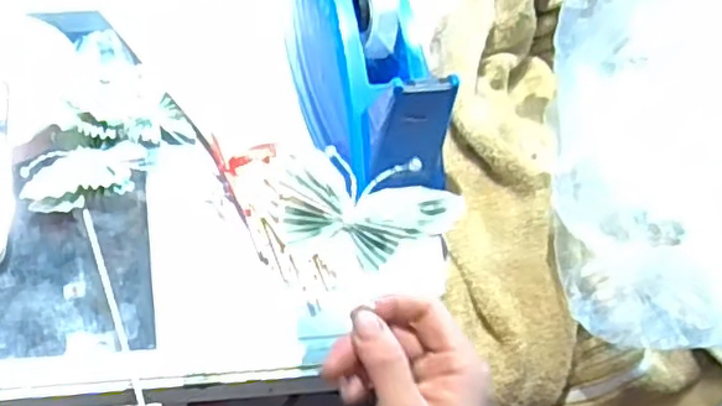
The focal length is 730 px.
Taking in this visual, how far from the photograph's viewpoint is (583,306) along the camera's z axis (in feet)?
1.527

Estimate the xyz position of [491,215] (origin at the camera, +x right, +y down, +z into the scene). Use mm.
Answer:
(81, 10, 508)

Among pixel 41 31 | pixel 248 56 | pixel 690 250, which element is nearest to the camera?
pixel 690 250

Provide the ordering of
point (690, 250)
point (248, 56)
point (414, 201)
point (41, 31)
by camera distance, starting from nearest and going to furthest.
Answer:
point (414, 201) → point (690, 250) → point (41, 31) → point (248, 56)

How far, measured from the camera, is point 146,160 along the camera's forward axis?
0.510 meters

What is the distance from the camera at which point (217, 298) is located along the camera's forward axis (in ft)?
1.531

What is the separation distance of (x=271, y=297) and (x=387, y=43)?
0.193m

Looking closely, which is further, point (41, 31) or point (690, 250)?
point (41, 31)

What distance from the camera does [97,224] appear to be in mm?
474

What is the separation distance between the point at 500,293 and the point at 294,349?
131 mm

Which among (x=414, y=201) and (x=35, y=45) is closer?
(x=414, y=201)

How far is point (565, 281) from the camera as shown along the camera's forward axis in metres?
0.471

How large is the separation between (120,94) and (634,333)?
37.7cm

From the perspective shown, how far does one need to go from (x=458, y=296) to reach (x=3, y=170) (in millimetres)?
313

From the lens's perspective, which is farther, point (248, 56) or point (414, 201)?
point (248, 56)

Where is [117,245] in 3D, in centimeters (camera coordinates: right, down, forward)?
(-16.4, 2.8, 47.0)

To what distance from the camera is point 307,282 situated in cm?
48.2

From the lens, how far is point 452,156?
53.8 cm

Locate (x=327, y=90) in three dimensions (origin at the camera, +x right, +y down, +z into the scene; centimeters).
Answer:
(-2.8, -8.2, 56.1)

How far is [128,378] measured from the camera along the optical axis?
407mm

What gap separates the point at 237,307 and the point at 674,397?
10.91 inches

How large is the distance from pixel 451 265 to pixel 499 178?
0.071 meters

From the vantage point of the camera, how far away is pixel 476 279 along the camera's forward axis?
0.476 metres
